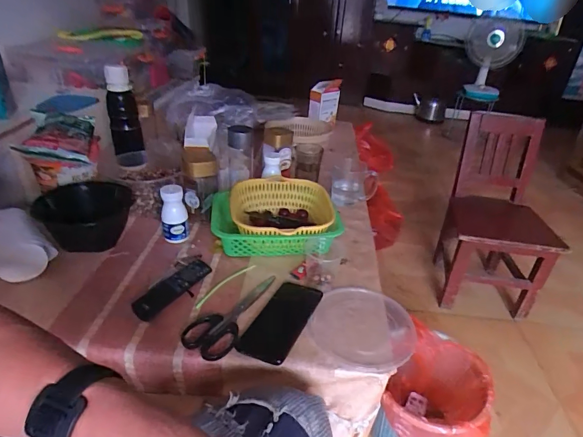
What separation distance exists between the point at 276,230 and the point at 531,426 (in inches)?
32.10

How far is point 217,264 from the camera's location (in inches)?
28.20

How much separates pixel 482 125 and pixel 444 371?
78.4 cm

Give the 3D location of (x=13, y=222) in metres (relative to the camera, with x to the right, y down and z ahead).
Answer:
(-0.468, 0.007, 0.672)

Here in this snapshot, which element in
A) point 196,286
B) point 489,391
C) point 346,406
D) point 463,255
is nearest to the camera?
point 346,406

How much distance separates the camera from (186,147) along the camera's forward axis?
856mm

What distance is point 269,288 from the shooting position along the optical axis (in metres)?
0.669

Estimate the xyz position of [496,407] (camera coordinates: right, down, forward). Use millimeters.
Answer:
(518, 478, 955)

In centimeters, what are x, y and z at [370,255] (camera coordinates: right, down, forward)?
(15.9, 7.4, 76.9)

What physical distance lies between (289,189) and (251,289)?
26.5 centimetres

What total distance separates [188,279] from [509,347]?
96.5 centimetres

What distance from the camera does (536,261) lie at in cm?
111.0

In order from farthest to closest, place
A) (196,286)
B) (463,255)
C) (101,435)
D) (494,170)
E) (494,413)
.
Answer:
(494,170), (463,255), (494,413), (196,286), (101,435)

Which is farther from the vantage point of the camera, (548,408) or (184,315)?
(548,408)

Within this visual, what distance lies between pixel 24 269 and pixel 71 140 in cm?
25.5

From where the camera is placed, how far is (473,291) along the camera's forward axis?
1224 millimetres

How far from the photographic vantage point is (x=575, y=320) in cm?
121.8

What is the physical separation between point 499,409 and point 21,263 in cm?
108.4

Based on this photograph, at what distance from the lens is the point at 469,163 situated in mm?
1274

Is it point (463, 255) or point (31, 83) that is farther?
point (31, 83)

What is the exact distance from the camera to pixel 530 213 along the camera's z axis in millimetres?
1249

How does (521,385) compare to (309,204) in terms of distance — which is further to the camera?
(521,385)

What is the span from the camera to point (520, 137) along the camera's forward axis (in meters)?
1.226
